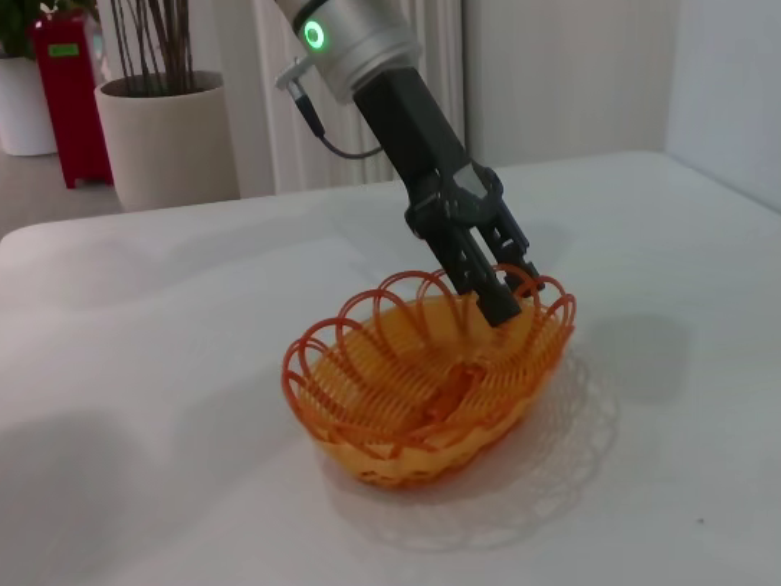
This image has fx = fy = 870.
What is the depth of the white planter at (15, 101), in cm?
300.1
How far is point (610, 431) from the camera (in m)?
0.428
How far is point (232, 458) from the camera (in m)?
0.417
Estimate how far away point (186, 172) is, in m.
2.216
